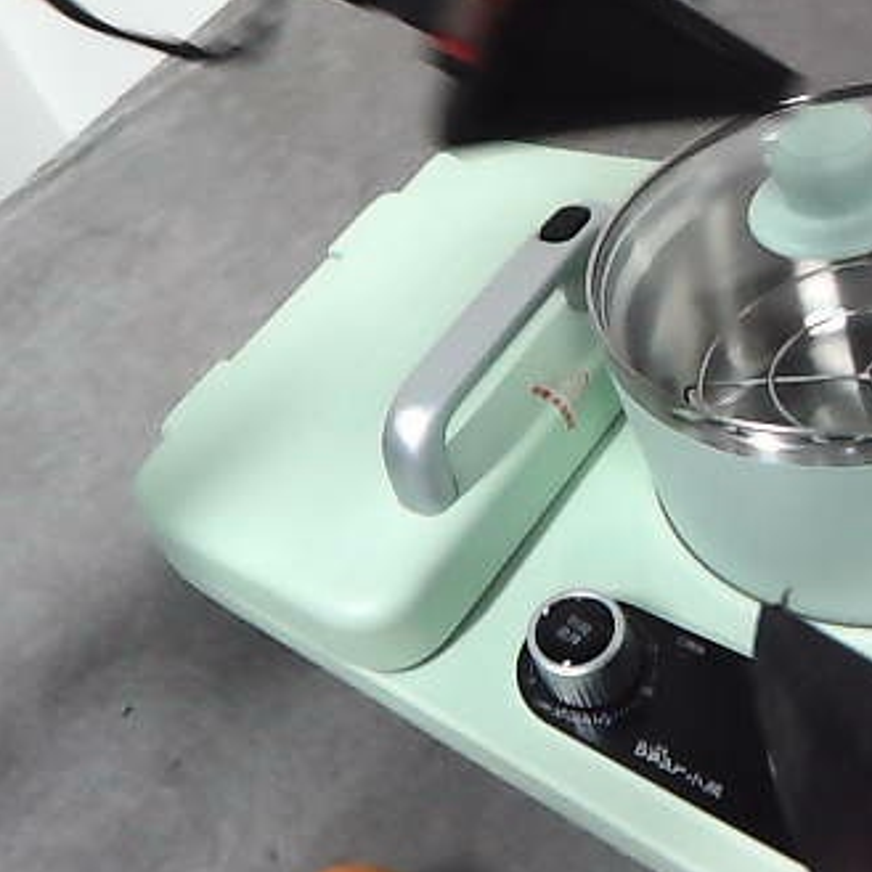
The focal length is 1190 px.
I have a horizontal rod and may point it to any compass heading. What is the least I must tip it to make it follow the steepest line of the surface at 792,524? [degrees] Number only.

90

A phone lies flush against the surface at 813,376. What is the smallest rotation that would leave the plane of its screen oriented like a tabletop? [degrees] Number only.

20

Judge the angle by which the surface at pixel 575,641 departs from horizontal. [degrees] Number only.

4

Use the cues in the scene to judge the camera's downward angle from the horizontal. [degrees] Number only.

43

